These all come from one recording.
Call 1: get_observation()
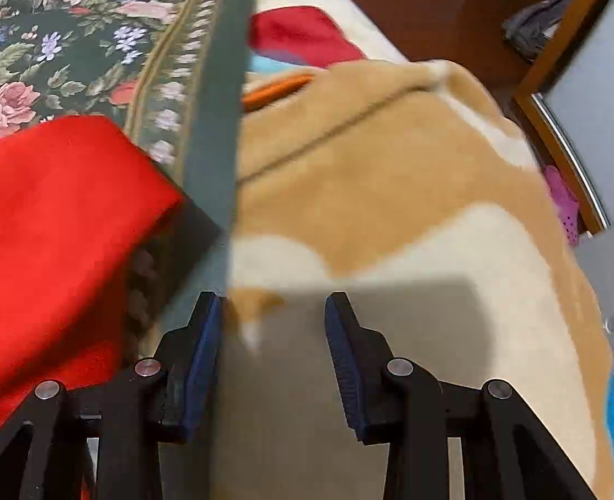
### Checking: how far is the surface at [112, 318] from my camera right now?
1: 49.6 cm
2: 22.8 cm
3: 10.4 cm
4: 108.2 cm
3

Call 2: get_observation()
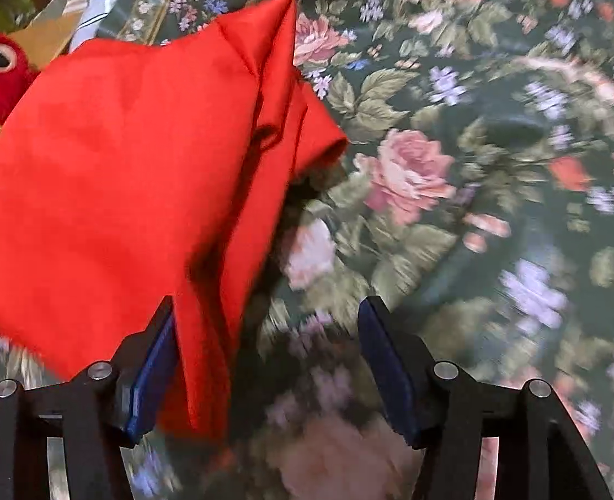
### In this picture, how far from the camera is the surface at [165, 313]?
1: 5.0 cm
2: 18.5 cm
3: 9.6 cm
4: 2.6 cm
3

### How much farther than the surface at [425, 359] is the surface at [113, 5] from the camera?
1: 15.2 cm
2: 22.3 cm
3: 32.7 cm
1

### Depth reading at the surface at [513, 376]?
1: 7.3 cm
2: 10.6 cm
2

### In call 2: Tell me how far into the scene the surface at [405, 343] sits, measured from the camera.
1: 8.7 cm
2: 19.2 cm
1

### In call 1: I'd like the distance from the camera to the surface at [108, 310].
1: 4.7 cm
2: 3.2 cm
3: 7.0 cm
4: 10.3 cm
4

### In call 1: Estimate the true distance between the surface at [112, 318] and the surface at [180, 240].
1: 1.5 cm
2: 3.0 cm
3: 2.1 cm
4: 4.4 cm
4

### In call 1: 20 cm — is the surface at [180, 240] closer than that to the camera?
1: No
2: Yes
2

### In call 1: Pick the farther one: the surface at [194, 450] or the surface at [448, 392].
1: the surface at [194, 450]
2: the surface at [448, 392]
1

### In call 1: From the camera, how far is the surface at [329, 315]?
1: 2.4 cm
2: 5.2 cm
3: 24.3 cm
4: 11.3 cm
4

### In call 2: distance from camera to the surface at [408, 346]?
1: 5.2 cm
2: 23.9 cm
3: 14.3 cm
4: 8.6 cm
4

